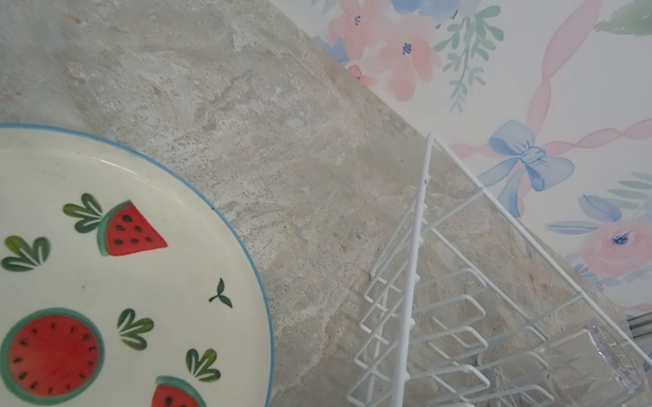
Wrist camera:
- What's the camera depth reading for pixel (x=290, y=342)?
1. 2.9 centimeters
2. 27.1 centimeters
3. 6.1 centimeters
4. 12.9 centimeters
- 2
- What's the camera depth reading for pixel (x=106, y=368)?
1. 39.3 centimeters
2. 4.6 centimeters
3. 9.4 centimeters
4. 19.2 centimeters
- 4
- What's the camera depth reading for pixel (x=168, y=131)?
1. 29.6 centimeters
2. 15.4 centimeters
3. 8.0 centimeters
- 1
